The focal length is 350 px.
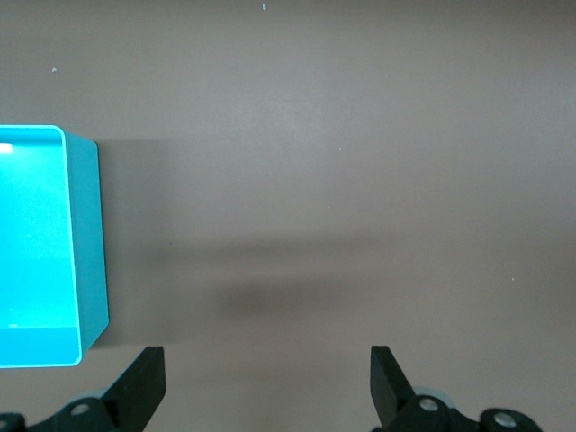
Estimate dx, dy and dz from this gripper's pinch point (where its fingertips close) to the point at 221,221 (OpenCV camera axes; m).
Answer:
(-0.097, -0.059, 0.380)

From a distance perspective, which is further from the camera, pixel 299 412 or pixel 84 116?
pixel 299 412

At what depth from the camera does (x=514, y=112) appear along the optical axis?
54.1 centimetres

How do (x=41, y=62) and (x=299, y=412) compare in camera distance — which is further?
(x=299, y=412)

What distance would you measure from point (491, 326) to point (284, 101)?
1.684ft

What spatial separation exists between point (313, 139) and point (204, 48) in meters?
0.206

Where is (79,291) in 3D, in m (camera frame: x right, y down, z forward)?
(-0.283, 0.095, 0.463)

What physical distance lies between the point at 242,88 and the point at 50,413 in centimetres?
62.1

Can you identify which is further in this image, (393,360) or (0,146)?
(0,146)

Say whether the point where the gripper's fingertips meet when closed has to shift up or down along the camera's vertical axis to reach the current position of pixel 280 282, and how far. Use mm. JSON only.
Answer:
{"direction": "down", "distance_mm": 38}

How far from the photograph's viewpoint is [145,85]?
1.663 ft

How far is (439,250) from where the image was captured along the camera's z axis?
57.1 cm

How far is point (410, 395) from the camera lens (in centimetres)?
11.3

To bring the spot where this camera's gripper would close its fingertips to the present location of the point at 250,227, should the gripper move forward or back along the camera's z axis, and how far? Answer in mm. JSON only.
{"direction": "forward", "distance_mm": 384}

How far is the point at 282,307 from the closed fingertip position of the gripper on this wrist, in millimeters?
416

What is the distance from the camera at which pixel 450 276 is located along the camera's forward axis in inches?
22.81

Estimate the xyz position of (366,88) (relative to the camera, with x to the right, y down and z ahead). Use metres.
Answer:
(0.114, -0.198, 0.524)

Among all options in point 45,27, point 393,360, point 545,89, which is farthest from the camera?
point 545,89

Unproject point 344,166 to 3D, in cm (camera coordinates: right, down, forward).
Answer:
(8.3, -8.2, 54.1)

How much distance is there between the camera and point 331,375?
0.597m

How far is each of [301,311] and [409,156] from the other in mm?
304

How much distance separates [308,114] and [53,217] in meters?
0.418

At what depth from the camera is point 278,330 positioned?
1.899ft

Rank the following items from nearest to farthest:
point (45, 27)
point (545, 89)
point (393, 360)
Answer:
point (393, 360), point (45, 27), point (545, 89)

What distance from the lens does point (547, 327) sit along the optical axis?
604 millimetres

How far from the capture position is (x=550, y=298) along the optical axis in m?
0.595

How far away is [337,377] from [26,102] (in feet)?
2.125
